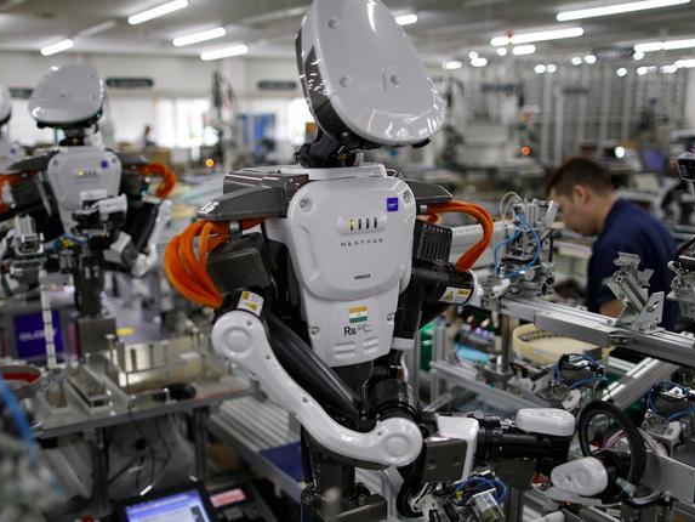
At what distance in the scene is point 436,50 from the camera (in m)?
18.0

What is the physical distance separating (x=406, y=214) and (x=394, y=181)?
110mm

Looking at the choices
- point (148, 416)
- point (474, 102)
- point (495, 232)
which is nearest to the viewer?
point (495, 232)

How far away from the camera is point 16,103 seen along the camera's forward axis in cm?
1675

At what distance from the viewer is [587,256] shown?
5961mm

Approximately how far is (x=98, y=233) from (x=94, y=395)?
1.00m

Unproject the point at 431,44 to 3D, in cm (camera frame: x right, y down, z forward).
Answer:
(197, -510, 1663)

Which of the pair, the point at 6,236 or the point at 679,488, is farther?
the point at 6,236

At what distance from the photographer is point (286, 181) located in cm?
210

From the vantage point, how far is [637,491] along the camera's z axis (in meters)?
2.02

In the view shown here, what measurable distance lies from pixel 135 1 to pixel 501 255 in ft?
31.0

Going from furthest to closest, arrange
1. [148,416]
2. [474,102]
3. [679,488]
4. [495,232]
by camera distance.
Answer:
[474,102] > [148,416] > [495,232] > [679,488]

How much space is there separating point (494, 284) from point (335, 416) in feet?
3.23

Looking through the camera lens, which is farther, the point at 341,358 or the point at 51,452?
the point at 51,452

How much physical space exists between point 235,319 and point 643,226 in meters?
2.51

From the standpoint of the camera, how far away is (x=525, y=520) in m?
2.69

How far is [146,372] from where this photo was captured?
399 cm

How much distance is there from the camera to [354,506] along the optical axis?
2.25 meters

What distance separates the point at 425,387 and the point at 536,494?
4.06ft

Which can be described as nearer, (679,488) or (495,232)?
(679,488)

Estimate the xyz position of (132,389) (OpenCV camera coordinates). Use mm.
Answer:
(-1148, 685, 3790)

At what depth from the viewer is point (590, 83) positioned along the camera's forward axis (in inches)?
647

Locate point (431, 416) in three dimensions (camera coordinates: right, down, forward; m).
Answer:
(0.26, 0.48, 2.18)
